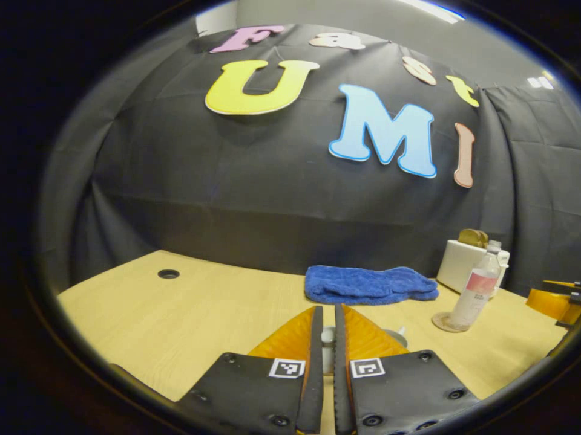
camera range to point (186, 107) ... 50.1 cm
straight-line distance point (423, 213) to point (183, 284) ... 74.6 cm
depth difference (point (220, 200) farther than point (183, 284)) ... 16.1 cm
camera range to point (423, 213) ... 53.8 cm
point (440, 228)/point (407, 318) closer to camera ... point (407, 318)
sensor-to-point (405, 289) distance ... 40.8 cm
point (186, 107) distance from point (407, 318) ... 95.1 cm
